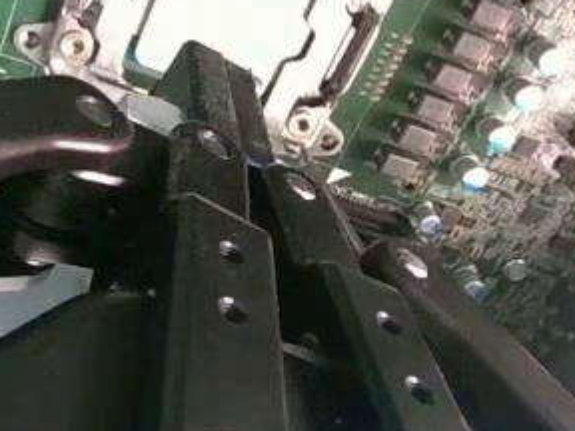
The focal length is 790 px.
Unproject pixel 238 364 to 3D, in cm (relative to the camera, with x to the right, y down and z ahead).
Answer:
(-0.5, 1.4, 7.7)

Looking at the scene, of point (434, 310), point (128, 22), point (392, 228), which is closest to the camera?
point (434, 310)

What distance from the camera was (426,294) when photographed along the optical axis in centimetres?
11.8

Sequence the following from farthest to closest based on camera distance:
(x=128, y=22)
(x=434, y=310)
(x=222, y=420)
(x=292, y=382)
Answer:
(x=128, y=22) > (x=434, y=310) > (x=292, y=382) > (x=222, y=420)

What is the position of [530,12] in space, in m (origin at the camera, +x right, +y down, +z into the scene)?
(0.070, -0.059, 0.238)

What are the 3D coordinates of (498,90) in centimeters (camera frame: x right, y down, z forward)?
(6.3, -3.8, 25.0)

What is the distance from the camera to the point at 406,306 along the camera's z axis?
0.342 ft

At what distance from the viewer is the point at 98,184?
0.350 ft

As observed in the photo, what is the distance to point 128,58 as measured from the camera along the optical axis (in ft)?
0.715

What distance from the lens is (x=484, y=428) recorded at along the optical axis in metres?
0.109

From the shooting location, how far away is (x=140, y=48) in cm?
21.4

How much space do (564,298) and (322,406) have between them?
0.731ft

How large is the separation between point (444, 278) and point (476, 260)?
166mm

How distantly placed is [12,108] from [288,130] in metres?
0.146

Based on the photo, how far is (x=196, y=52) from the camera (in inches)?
6.20

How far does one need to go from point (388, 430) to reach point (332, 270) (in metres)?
0.026

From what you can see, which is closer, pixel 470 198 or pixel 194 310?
pixel 194 310

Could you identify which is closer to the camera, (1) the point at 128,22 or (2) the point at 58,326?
(2) the point at 58,326

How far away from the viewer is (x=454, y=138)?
0.844ft

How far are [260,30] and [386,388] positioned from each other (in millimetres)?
150

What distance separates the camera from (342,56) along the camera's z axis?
0.755ft

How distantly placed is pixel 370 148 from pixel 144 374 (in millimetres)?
185

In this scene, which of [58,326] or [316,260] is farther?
[316,260]
